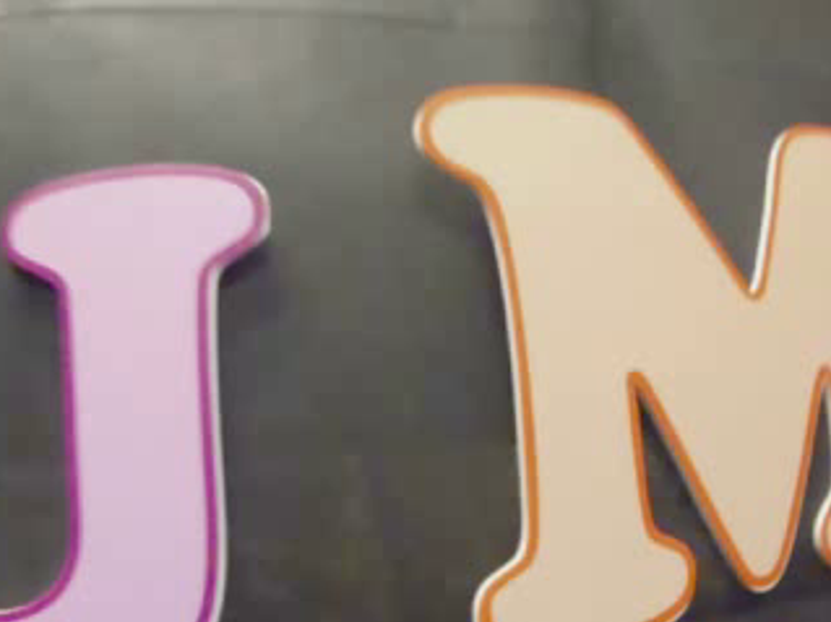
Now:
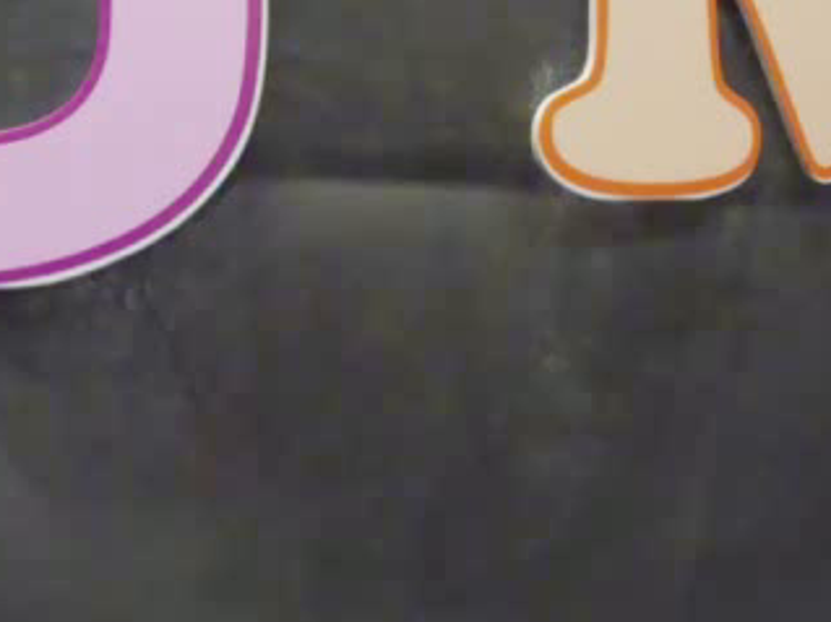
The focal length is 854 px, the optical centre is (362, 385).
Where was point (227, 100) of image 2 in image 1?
[192, 599]
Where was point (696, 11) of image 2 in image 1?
[624, 461]
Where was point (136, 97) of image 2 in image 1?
[109, 595]
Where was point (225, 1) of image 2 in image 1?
[185, 495]
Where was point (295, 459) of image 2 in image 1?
out of view
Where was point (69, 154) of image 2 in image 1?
out of view
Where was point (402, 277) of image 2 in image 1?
out of view
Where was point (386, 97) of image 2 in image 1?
[341, 578]
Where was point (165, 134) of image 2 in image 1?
out of view
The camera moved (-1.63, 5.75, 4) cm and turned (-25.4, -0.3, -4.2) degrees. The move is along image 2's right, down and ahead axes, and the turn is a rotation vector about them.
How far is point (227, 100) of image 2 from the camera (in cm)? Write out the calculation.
Same point in image 1: (192, 599)
Lens distortion: too large to triangulate
Depth ≈ 28.7 cm
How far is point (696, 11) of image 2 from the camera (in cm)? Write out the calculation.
Same point in image 1: (624, 461)
Lens distortion: too large to triangulate
Depth ≈ 28.1 cm
